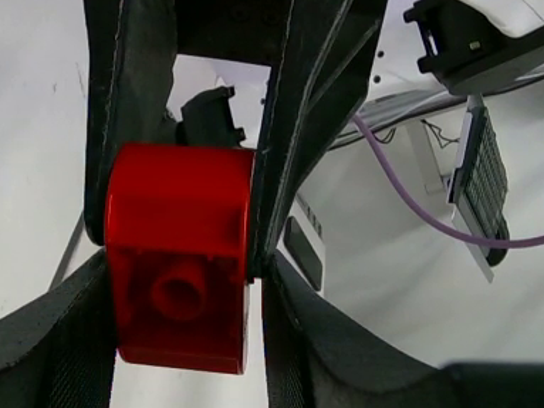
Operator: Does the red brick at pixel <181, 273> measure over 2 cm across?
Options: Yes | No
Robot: Yes
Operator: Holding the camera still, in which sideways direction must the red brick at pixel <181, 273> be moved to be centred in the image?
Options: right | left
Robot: right
